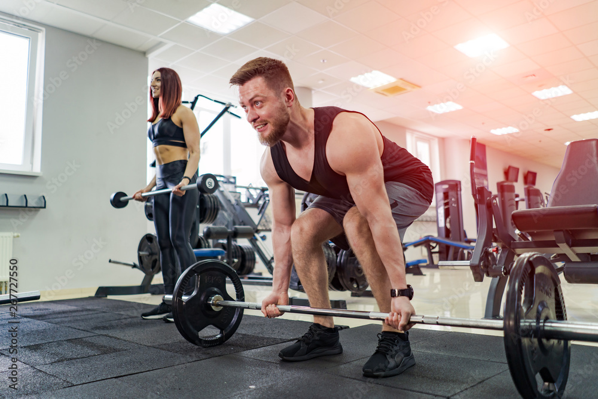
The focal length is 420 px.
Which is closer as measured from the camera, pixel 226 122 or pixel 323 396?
pixel 323 396

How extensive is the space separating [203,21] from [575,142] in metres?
3.32

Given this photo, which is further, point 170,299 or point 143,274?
point 143,274

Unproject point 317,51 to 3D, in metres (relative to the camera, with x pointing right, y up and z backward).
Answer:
(0.21, 1.68, -4.80)

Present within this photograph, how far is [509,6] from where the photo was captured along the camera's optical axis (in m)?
3.87

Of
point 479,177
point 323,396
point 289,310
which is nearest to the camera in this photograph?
point 323,396

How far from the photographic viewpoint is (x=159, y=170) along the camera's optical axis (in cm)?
236

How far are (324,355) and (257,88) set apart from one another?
92cm

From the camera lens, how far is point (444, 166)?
30.5 ft

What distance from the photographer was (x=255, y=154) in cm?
662

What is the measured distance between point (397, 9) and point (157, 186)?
9.24 ft

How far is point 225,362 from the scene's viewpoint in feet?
4.59

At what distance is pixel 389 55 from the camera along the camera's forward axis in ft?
16.0

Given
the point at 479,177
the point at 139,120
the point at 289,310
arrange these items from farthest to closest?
the point at 479,177, the point at 139,120, the point at 289,310

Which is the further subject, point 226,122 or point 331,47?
point 226,122

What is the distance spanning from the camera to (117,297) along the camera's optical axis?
3617mm

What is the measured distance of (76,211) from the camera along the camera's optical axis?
4090 mm

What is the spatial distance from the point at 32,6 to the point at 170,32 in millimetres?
1183

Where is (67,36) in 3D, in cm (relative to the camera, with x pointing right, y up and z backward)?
(-231, 162, -419)

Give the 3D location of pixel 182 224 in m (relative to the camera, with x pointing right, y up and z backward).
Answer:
(-0.63, -0.13, -2.26)

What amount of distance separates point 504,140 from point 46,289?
9013mm

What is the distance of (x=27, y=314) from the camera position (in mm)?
2643

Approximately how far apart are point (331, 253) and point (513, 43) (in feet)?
11.9
